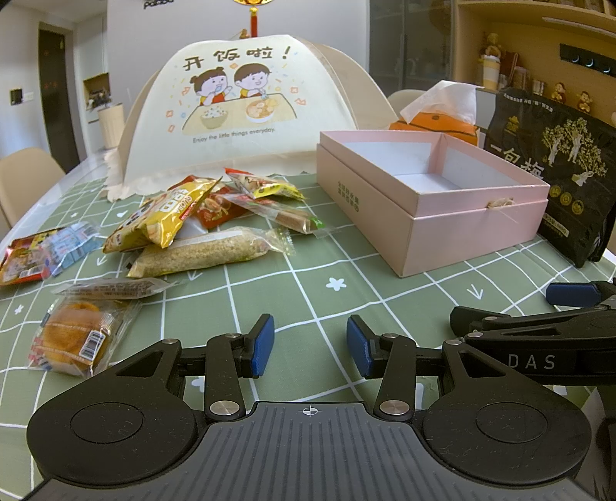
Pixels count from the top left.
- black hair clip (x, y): black hair clip not found
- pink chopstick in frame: no
- depth reading for the green checked tablecloth at (270,293): 19.4 cm
- long grain bar pixel: (204,254)
- Euclidean point (516,52)–the open pink box at (462,216): 148.7 cm
- point (150,317) camera distance: 17.2 cm
- pixel of the yellow bag: (169,216)
